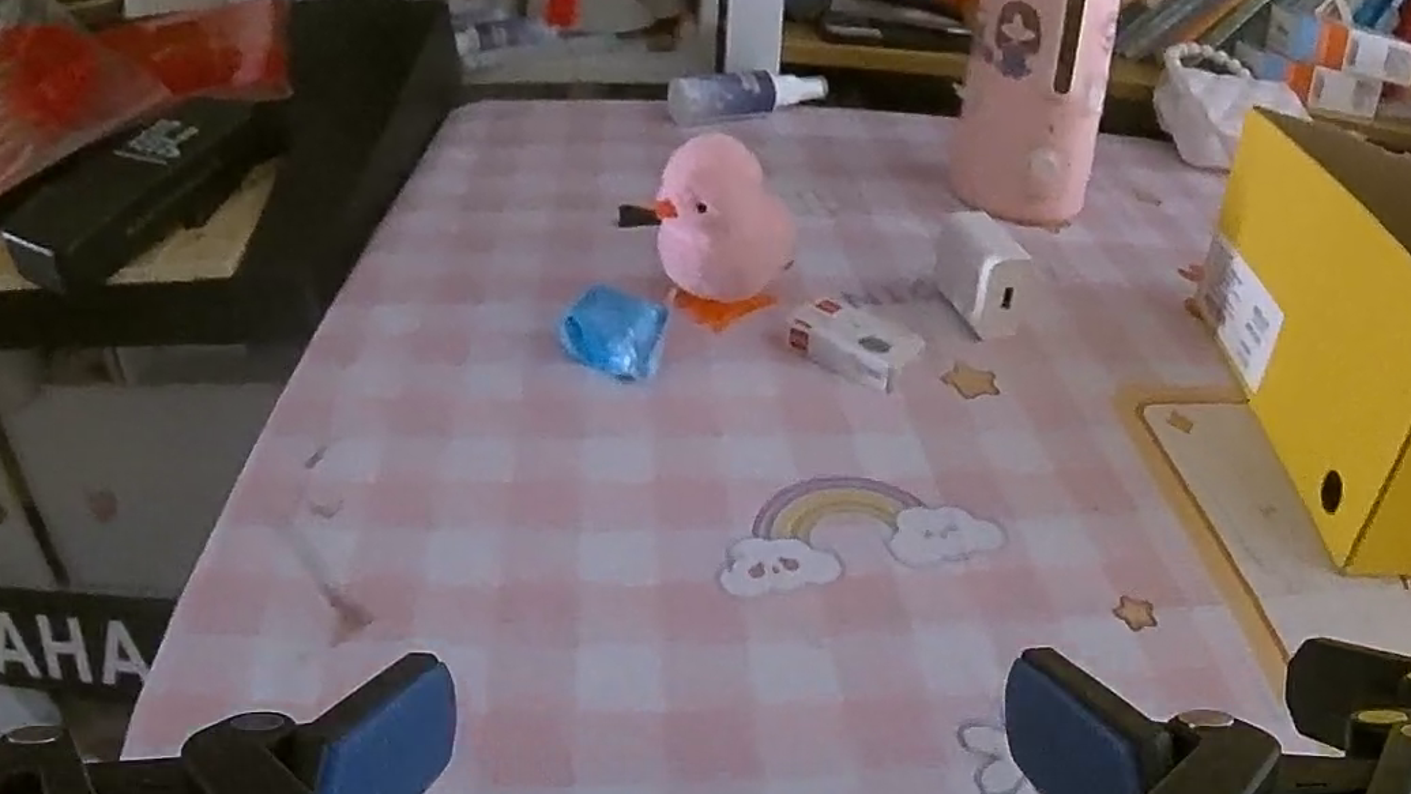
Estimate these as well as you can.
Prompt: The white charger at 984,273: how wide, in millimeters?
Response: About 59 millimeters.

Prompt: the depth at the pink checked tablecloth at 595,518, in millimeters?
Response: It's 354 millimeters away.

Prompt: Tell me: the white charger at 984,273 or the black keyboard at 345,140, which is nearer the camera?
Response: The white charger is in front.

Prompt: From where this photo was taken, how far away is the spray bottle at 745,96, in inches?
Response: 26.7 inches from the camera.

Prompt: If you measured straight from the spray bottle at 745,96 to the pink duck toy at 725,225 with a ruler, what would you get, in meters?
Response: Looks like 0.288 meters.

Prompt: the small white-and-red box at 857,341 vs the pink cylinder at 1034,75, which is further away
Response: It would be the pink cylinder.

